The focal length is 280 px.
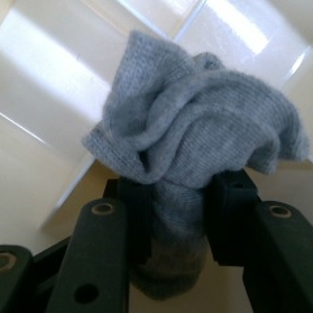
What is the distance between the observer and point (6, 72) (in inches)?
4.44

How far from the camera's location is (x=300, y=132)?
0.242ft

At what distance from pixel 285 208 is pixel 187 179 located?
0.03 m

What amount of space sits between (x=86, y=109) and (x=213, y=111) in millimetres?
65

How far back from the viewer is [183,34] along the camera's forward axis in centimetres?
11.5

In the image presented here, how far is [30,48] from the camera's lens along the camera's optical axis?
112mm

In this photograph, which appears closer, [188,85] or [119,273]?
[119,273]

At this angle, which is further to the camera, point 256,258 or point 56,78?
point 56,78

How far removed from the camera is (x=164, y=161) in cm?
7.7

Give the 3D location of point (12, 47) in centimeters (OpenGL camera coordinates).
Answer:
(-5.7, 4.3, -11.1)

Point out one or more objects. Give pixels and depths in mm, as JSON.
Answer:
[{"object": "crumpled grey sock", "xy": [189, 140], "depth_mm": 75}]

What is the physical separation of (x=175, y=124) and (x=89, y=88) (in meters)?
0.06

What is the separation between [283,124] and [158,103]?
0.03 m

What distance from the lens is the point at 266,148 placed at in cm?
7.6

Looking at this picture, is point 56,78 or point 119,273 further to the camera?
point 56,78

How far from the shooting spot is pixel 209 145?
7.5 centimetres

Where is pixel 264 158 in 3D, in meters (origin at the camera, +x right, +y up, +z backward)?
(0.030, -0.001, -0.079)

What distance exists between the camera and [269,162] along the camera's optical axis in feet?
0.26
